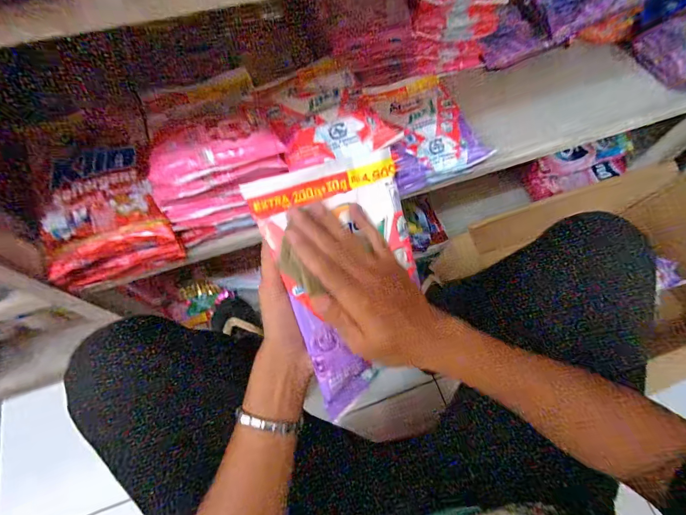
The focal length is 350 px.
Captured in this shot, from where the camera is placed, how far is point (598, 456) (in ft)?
1.182

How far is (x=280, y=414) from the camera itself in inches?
12.45

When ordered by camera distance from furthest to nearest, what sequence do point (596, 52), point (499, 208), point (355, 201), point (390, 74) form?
1. point (499, 208)
2. point (596, 52)
3. point (390, 74)
4. point (355, 201)

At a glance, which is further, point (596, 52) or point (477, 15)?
point (596, 52)

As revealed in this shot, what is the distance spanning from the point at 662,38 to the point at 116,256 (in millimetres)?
1003

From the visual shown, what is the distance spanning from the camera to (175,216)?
45.0cm

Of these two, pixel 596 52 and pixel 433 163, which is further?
pixel 596 52

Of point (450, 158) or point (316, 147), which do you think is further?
point (450, 158)

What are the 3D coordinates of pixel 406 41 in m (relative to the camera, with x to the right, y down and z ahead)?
(0.108, -0.364, 0.580)

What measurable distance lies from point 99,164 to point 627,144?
3.629 feet

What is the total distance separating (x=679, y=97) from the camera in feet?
2.182

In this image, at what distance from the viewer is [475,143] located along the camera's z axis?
1.809 ft

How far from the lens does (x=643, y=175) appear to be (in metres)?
0.869

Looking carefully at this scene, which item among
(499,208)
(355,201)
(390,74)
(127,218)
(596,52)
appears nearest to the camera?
(355,201)

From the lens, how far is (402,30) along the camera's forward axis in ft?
1.856

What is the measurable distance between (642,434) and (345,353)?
30.2 centimetres

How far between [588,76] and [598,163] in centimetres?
23.1

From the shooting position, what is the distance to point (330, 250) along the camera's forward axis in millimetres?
304

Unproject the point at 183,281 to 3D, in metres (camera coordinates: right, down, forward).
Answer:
(-0.366, 0.055, 0.815)

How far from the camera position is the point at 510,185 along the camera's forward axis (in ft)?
3.020

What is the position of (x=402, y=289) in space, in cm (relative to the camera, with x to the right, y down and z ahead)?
(5.5, 2.9, 32.3)

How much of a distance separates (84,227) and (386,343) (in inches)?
15.85

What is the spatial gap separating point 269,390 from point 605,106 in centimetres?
90.1
